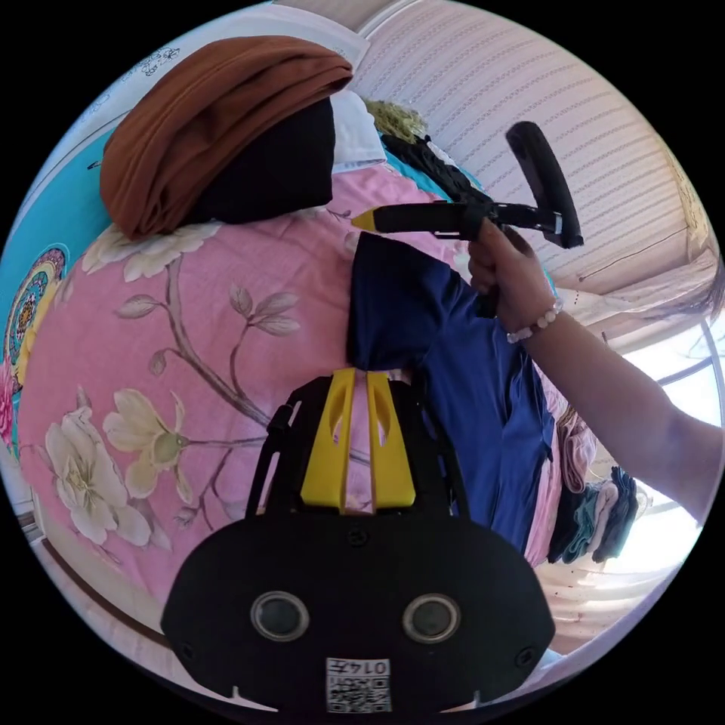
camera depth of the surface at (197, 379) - 4.9 inches
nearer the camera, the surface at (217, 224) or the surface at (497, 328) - the surface at (217, 224)
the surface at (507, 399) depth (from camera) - 13.5 inches
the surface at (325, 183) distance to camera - 6.8 inches
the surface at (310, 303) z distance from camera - 7.5 inches
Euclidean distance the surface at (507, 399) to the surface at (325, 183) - 17.1 inches
